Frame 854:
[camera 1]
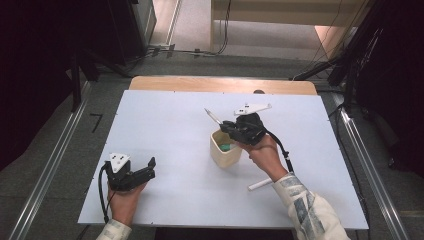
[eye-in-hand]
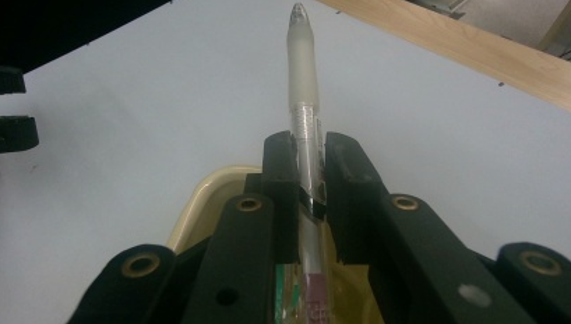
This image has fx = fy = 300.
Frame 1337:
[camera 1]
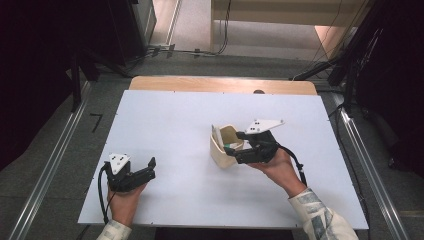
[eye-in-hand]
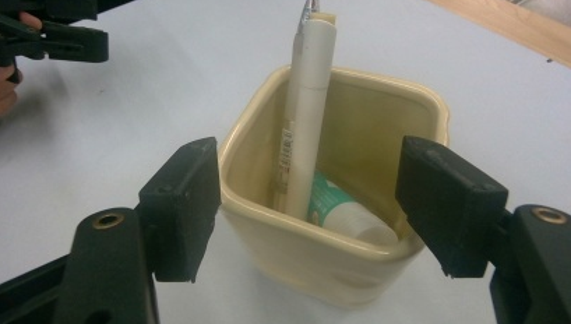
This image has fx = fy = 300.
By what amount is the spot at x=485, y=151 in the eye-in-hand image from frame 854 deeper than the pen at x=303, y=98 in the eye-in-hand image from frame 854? 5.7 inches
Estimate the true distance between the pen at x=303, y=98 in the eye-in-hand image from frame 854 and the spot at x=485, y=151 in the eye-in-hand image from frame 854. 8.5 inches
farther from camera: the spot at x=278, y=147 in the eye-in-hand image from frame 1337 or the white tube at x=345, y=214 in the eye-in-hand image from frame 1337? The spot at x=278, y=147 in the eye-in-hand image from frame 1337
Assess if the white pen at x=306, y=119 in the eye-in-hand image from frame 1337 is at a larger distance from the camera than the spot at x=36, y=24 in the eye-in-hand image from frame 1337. Nope
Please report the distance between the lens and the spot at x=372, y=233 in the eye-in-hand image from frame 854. 3.2 inches
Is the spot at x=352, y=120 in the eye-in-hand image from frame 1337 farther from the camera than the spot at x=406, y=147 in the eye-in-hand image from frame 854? Nope
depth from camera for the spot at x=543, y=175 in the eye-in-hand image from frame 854 9.1 inches
